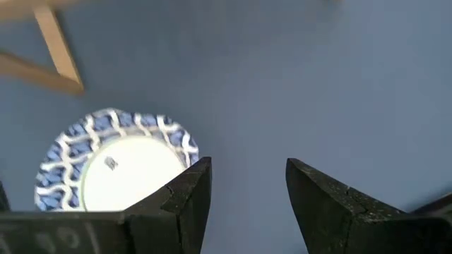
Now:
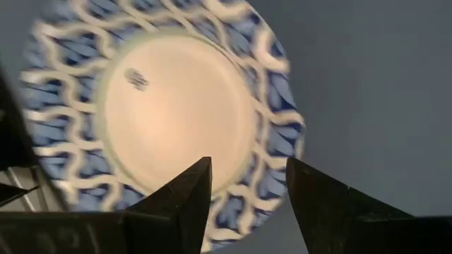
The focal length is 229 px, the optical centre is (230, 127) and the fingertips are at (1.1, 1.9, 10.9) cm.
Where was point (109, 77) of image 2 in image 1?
[90, 162]
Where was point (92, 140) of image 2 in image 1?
[74, 206]
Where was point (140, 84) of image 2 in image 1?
[112, 165]
